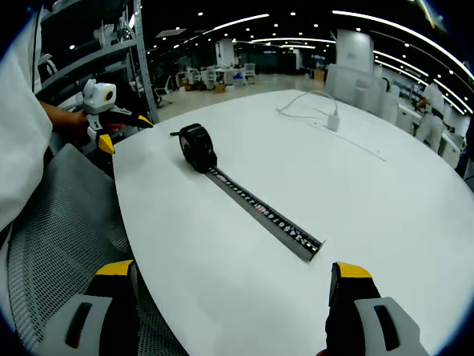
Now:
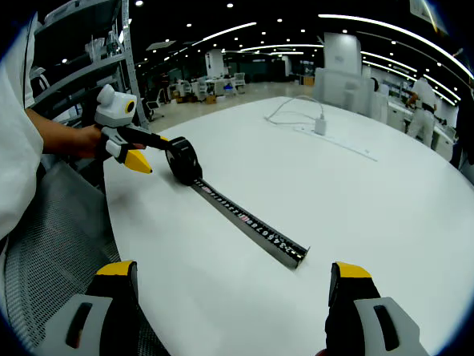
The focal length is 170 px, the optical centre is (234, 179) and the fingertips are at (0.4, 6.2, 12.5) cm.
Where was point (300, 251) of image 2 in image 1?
[315, 244]
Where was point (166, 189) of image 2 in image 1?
[179, 176]
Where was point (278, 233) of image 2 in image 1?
[294, 225]
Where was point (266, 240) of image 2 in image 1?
[282, 232]
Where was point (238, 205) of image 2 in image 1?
[254, 195]
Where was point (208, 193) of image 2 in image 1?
[223, 182]
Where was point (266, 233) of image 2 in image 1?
[282, 225]
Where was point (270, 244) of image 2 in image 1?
[286, 235]
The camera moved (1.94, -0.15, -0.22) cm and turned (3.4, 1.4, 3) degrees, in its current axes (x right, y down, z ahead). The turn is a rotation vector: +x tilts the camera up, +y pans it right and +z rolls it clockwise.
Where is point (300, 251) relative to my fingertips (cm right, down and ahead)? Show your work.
Match in image 1: (315, 244)
Lens distortion: too large to triangulate
Estimated depth ≈ 18.2 cm
Right of the camera ≈ 8.1 cm
Down from the camera ≈ 8.7 cm
Offset = (right, down, depth) - fingertips = (8.1, 8.7, 18.2) - (0.4, 6.2, 12.5) = (7.7, 2.5, 5.7) cm
Would closing now pinch that exact spot? no
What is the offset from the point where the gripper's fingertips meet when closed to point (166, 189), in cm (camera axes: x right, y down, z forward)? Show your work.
Match in image 1: (179, 176)
Lens distortion: small
Without the rotation = (179, 176) rotated by (-3.4, -1.4, -3) degrees = (174, 189)
Shift in x = 174 - 166 = 8 px, too small to triangulate
Estimated depth ≈ 31.6 cm
Right of the camera ≈ -13.2 cm
Down from the camera ≈ 1.9 cm
Offset = (right, down, depth) - fingertips = (-13.2, 1.9, 31.6) - (0.4, 6.2, 12.5) = (-13.6, -4.3, 19.1) cm
Would closing now pinch that exact spot? no
